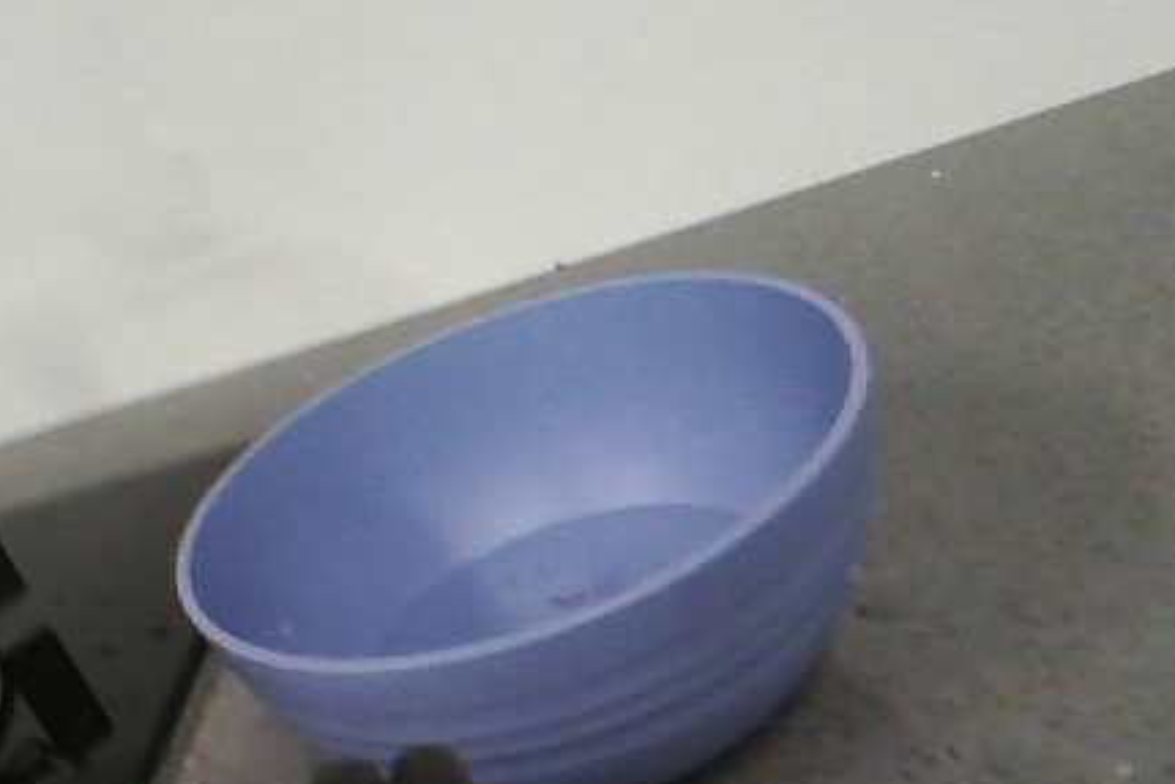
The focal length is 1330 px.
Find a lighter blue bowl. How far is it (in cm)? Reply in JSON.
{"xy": [553, 547], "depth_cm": 34.7}
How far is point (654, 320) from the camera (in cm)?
32.9
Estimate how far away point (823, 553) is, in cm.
23.3
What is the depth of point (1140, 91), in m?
0.496
